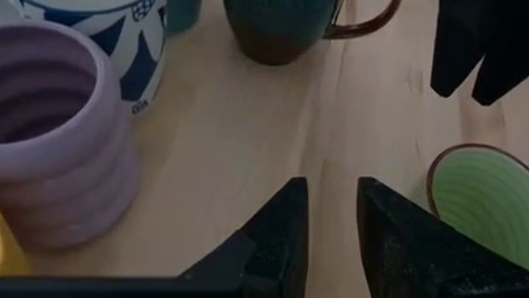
Gust hitting the lavender mug on its outward-facing side: would it move right or left in the photo?
Right
Which side border of the image, right or left, has more space between it and the lavender mug?
Right
